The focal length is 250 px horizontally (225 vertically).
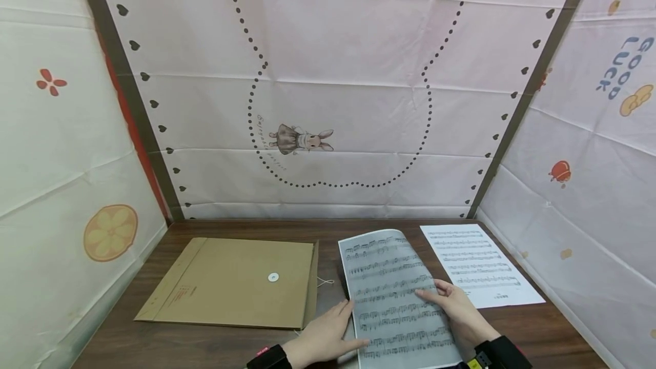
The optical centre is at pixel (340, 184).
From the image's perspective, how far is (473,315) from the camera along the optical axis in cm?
43.8

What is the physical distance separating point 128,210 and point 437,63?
2.728 ft

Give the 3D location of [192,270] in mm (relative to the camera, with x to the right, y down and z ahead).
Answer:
(-364, 234, 612)

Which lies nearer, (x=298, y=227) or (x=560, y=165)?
(x=560, y=165)

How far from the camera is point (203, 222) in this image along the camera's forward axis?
0.78 meters

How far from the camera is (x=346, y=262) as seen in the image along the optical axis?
1.948 feet

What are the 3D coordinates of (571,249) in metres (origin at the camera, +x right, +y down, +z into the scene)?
(0.499, 0.157, 0.541)

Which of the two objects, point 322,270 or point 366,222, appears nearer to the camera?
point 322,270

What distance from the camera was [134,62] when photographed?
533mm

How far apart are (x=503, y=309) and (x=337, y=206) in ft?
1.70

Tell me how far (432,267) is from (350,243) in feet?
0.83

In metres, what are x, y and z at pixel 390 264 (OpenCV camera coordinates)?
(0.111, 0.197, 0.557)

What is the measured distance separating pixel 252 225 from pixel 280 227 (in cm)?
8.5

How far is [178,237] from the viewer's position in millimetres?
702

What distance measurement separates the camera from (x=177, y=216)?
768 mm

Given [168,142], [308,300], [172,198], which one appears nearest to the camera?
[308,300]

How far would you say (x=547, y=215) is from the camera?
0.60 metres

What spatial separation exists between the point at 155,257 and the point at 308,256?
39.2cm

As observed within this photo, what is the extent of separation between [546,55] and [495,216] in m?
0.49

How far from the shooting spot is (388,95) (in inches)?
25.04

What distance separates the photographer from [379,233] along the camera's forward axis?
0.60 metres

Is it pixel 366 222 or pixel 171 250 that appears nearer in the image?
pixel 171 250

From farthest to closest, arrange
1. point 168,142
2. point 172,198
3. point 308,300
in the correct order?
point 172,198
point 168,142
point 308,300
